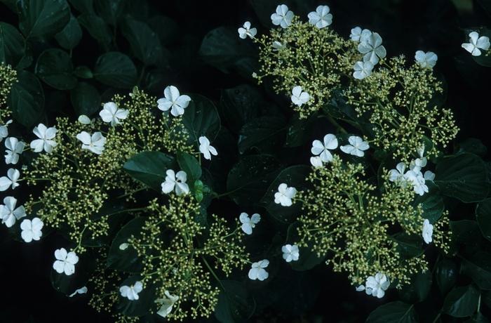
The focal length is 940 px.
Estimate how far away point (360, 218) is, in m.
0.844
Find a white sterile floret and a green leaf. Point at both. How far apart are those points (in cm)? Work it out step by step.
White sterile floret: pixel (173, 101), depth ~ 90.6 cm
Green leaf: pixel (463, 178), depth ~ 92.7 cm
Gap across the image ~ 29.3 cm
Depth gap = 92.7 - 90.6 = 2.1 cm
Distance = sqrt(gap across the image**2 + depth gap**2) = sqrt(29.3**2 + 2.1**2) = 29.4 cm
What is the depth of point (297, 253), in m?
0.872
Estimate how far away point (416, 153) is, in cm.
89.4
